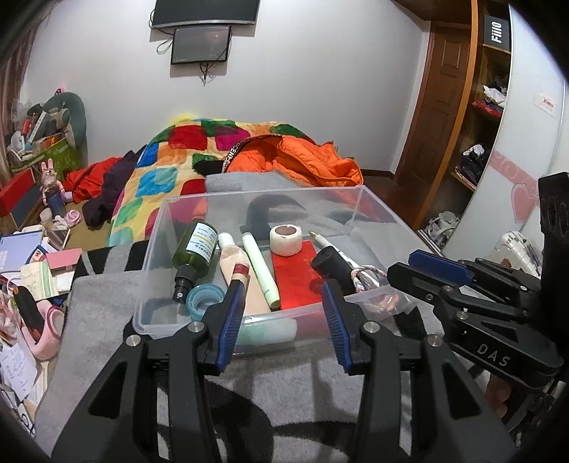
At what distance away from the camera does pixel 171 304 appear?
18.0cm

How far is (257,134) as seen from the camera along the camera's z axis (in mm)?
855

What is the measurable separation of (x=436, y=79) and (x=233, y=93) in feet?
6.390

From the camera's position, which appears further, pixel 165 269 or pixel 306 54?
pixel 306 54

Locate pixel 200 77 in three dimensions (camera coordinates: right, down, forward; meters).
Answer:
(-0.608, -1.102, 1.212)

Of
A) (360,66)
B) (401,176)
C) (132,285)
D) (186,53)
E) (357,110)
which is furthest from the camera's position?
(401,176)

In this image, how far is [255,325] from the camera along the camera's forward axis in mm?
126

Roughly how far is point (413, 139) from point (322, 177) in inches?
83.17

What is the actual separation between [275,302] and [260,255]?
2.64 inches

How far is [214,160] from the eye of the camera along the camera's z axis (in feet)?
2.085

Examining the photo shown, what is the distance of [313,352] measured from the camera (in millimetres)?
173

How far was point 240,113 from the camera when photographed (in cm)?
150.7

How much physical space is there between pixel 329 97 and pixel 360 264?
1810 millimetres

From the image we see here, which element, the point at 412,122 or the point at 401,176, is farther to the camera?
the point at 401,176

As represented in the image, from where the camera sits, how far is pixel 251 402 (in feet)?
0.423

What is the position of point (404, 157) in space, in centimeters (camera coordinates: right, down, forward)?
(134.5, -80.7, 209.1)

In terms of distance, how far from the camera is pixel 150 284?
0.137m

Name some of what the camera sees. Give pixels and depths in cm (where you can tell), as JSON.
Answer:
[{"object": "red packet", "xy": [294, 274], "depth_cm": 22.7}, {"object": "beige tube", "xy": [232, 258], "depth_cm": 23.7}, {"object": "white tape roll", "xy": [286, 240], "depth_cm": 25.0}, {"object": "grey blanket", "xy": [284, 391], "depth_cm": 14.0}, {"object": "green spray bottle", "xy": [193, 249], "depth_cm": 20.4}, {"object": "clear plastic bin", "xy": [373, 210]}]
